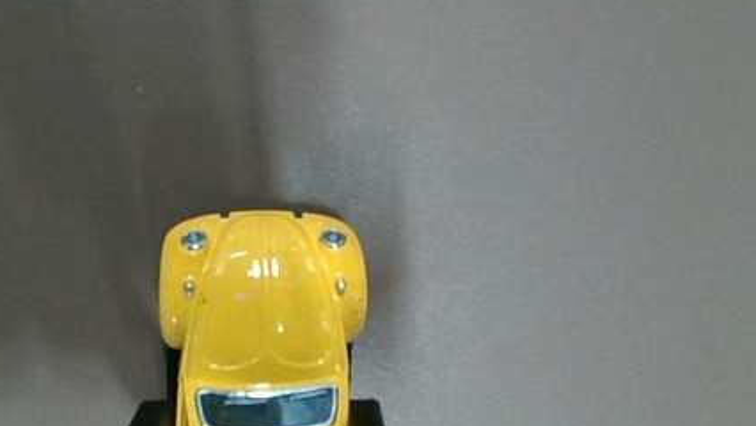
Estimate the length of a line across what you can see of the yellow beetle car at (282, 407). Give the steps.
Physical span ≈ 3.5 cm
Edges: (176, 407), (348, 407)
Span in pixels = 348 − 176 = 172 px
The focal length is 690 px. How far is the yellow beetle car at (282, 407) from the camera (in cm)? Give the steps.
Distance from the camera = focal length × physical span ÷ span in pixels = 690 × 3.5 ÷ 172 = 14.0 cm
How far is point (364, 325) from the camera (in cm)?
17.1
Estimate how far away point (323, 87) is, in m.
0.16
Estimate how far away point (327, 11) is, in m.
0.16
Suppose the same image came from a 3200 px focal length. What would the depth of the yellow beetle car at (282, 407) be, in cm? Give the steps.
Distance from the camera = focal length × physical span ÷ span in pixels = 3200 × 3.5 ÷ 172 = 65.1 cm
